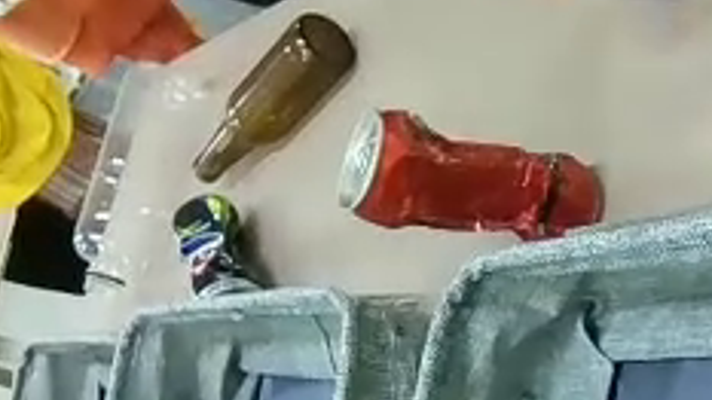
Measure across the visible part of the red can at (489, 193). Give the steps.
Actual span ≈ 13.1 cm
Edges: (345, 157), (597, 220)
Span in the image = √((597 - 345)² + (220 - 157)²) = 260 px
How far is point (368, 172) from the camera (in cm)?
51.4
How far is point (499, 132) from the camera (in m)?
0.655
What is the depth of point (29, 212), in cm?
253.7
